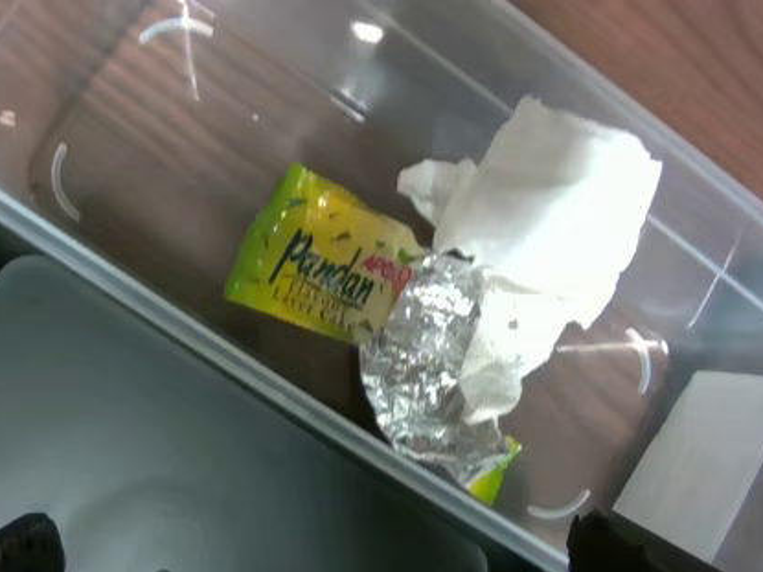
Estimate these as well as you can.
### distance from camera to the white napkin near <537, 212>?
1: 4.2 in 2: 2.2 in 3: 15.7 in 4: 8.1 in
4

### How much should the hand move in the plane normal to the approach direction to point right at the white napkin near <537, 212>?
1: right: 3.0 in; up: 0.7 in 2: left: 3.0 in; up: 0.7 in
1

